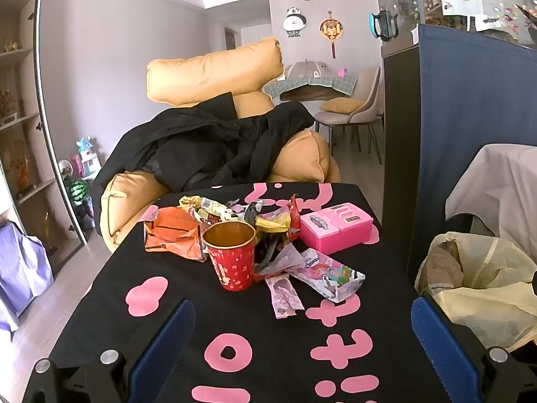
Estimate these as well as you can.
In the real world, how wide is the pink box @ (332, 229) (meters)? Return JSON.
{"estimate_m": 0.078}
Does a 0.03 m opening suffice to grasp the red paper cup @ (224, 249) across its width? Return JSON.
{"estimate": false}
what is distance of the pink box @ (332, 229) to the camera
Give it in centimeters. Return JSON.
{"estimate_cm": 43.2}
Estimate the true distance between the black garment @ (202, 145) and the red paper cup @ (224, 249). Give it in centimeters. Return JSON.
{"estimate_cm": 54.7}
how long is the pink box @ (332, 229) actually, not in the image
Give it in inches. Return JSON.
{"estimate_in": 4.9}
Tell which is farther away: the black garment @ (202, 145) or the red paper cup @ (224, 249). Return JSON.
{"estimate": "black garment"}
